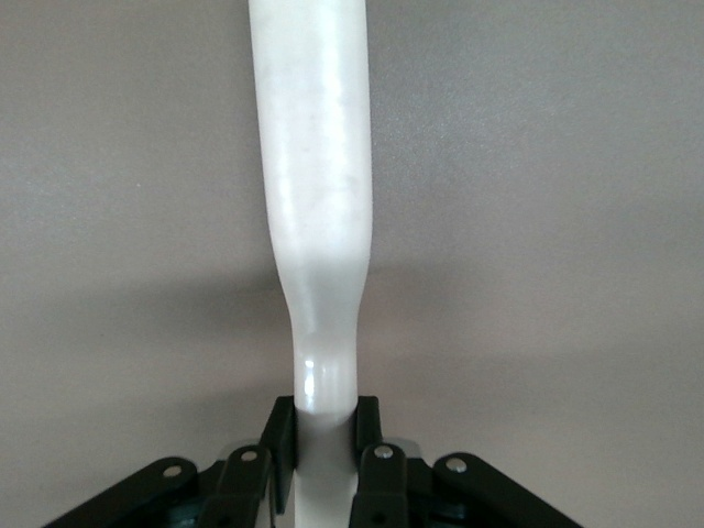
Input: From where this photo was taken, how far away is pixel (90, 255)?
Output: Approximately 200 mm
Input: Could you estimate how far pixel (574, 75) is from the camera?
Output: Approximately 183 mm
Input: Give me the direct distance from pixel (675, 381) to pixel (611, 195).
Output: Approximately 96 mm
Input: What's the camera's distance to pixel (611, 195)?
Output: Approximately 190 mm
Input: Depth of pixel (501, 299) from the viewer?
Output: Approximately 198 mm
